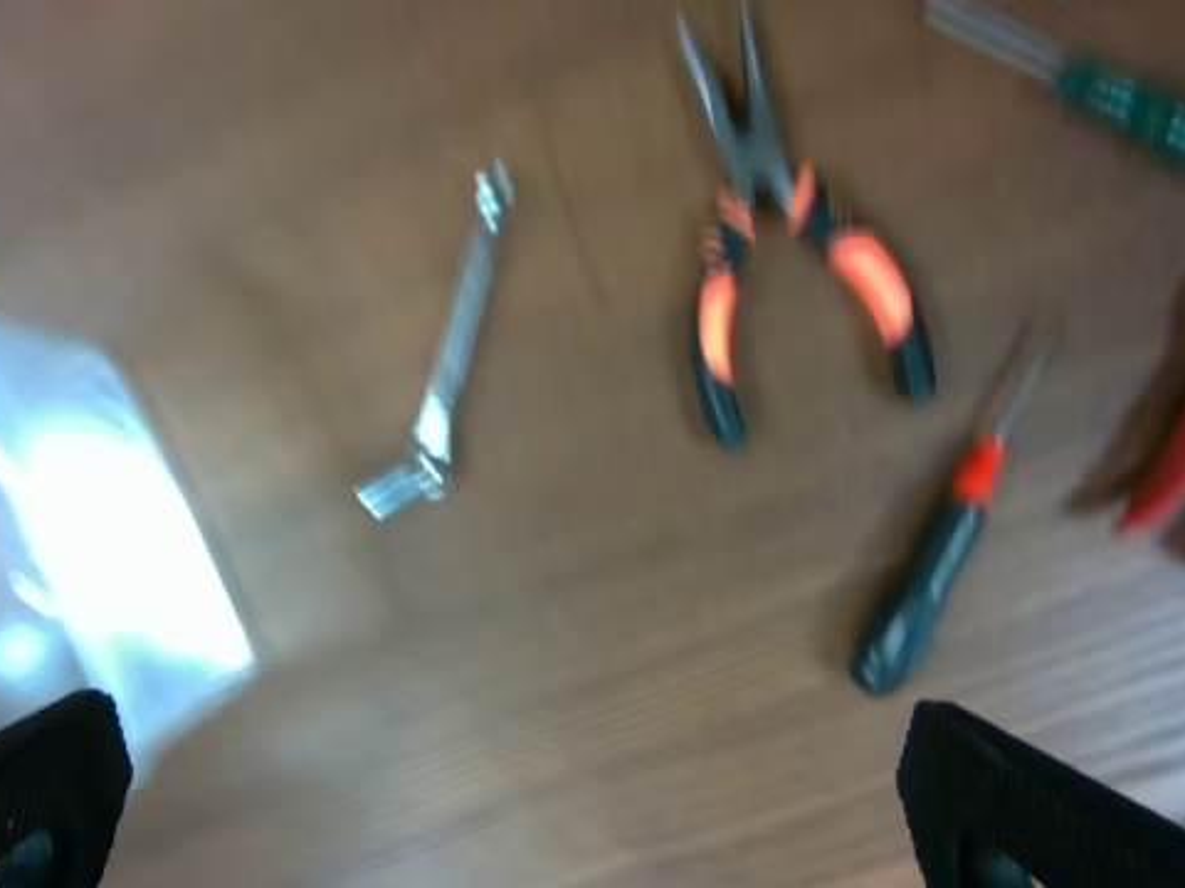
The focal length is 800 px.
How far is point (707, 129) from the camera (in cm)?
30.8
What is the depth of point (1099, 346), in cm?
28.0
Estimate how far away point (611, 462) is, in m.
0.313
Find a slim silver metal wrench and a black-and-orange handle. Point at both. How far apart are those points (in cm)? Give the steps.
Slim silver metal wrench: pixel (415, 479), depth ≈ 32.6 cm
Black-and-orange handle: pixel (823, 223), depth ≈ 29.3 cm
Gap across the image ≈ 18.1 cm
Depth gap = 32.6 - 29.3 = 3.3 cm
Total distance = sqrt(gap across the image^2 + depth gap^2) = sqrt(18.1^2 + 3.3^2) = 18.4 cm
